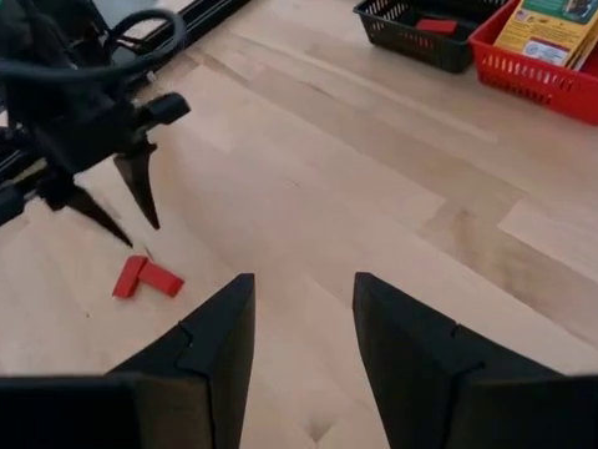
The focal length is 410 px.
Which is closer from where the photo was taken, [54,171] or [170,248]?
[54,171]

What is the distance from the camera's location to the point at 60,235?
0.477 metres

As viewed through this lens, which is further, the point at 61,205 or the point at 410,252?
the point at 410,252

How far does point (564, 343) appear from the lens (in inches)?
12.11

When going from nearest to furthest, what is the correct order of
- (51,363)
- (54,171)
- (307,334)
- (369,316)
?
1. (369,316)
2. (54,171)
3. (307,334)
4. (51,363)

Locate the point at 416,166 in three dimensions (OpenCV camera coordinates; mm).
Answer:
(119, -59, 422)

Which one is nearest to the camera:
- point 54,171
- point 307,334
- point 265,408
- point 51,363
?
point 54,171

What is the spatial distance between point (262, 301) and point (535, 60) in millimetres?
343

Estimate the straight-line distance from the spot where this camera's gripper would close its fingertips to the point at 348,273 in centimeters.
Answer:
26.7

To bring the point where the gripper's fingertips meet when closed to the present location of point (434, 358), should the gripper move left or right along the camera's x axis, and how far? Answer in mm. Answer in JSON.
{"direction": "right", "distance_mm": 19}

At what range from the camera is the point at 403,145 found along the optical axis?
441mm

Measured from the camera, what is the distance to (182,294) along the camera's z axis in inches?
15.61

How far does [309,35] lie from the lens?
23.21 inches

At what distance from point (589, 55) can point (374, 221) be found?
11.60 inches

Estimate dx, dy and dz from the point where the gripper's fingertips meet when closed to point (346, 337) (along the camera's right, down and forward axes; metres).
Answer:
(0.037, 0.076, 0.232)

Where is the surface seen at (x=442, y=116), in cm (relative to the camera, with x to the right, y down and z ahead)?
(15.6, -11.8, 45.1)

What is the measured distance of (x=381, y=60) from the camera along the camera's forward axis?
20.64 inches

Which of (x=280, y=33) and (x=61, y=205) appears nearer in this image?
(x=61, y=205)

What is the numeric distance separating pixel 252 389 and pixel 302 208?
0.182 m

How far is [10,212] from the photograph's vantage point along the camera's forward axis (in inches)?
10.85

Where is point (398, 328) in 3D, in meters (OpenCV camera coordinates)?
(0.019, 0.020, 0.078)

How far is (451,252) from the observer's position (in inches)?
14.32

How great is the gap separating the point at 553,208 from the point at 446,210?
87 mm

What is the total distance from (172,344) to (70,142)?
0.243 meters

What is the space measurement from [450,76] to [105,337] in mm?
474

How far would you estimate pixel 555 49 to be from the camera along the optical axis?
407 millimetres

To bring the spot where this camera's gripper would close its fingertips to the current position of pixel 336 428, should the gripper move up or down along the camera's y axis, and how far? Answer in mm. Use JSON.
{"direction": "down", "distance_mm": 135}
